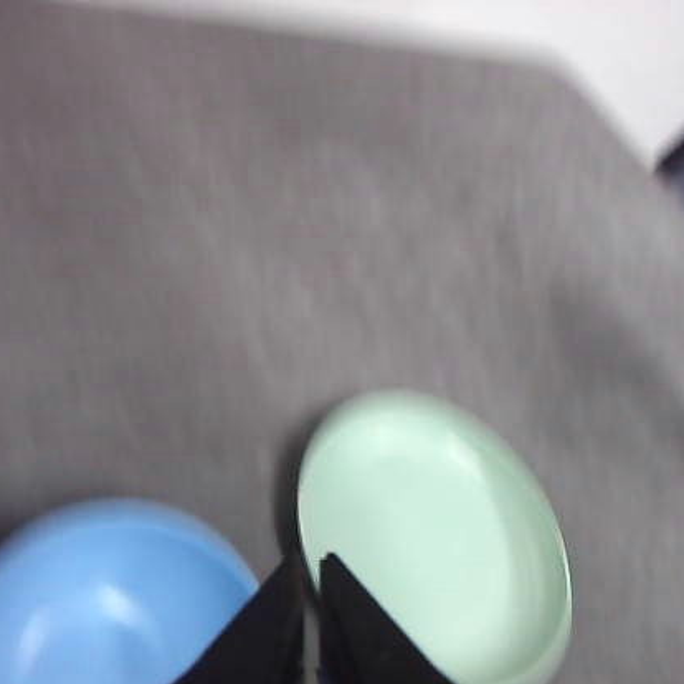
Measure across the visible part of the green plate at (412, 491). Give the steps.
True size ≈ 20.8 cm
Opposite edges: (312, 439), (569, 628)
Apparent size = √((569 - 312)² + (628 - 439)²) = 319 px
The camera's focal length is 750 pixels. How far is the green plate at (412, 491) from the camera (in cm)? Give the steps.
Distance = focal length × true size / apparent size = 750 × 20.8 / 319 = 48.9 cm
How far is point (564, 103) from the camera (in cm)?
99.6
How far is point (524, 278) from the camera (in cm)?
72.1
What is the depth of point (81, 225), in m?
0.50
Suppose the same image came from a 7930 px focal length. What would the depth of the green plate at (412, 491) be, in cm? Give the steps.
Distance = focal length × true size / apparent size = 7930 × 20.8 / 319 = 517.1 cm
